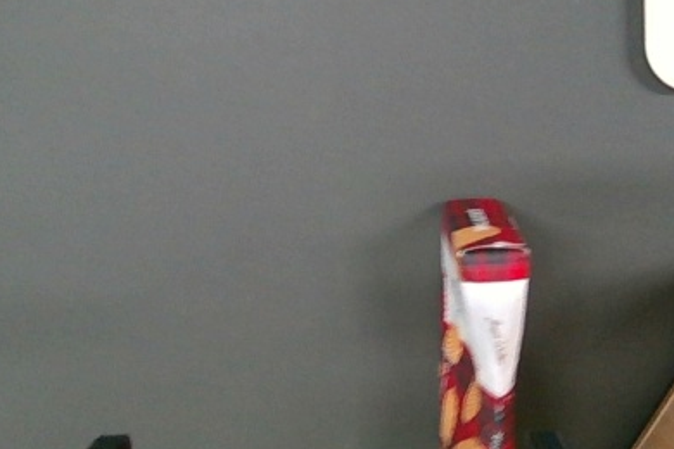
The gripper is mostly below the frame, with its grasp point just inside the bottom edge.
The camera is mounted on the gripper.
### Which direction, left or right, aligns the end effector with the red cookie box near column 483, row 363? Answer in a sentence.
In the photo, the red cookie box is found to the right of the gripper.

### depth of the red cookie box
Answer in a sentence.
The red cookie box sits 40.7cm from the camera.

